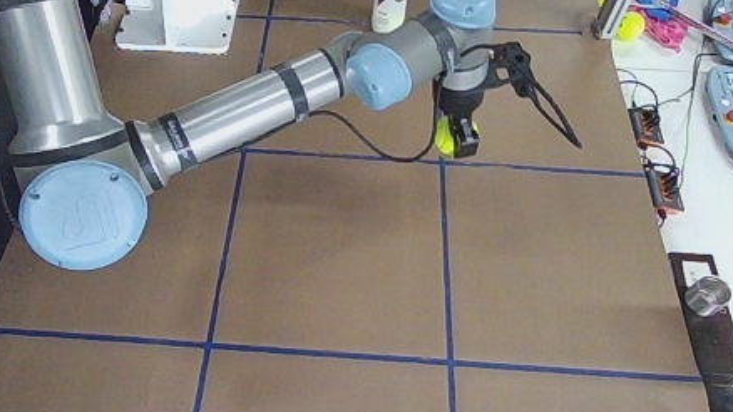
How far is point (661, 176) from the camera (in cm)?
129.3
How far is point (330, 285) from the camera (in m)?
1.083
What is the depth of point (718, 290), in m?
1.089
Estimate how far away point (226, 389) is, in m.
0.981
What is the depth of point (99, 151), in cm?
60.2
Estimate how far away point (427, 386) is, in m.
0.984
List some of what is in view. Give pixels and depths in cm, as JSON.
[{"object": "small metal cup", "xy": [708, 295], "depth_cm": 108.5}, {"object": "orange black circuit board", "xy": [645, 119], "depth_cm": 137.9}]
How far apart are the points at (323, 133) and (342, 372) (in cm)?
49.5
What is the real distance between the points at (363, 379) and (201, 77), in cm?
73.9
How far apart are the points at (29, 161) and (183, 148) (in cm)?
20.7
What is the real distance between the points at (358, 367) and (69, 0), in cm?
69.9
